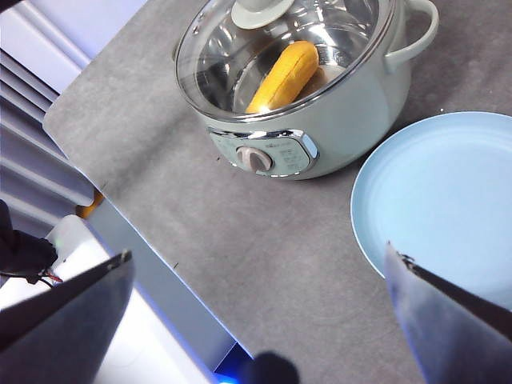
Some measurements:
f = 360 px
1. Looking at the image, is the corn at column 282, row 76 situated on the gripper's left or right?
right
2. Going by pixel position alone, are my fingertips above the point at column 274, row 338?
yes
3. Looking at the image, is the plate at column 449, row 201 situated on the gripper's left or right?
right
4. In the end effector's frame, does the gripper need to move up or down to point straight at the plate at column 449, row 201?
down
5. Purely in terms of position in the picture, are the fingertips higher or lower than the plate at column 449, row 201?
lower
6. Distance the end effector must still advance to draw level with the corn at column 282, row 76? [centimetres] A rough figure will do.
31
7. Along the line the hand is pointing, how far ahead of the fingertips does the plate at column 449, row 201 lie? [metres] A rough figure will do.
0.21
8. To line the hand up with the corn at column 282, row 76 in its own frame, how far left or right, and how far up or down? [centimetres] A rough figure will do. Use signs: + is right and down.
(2, -5)
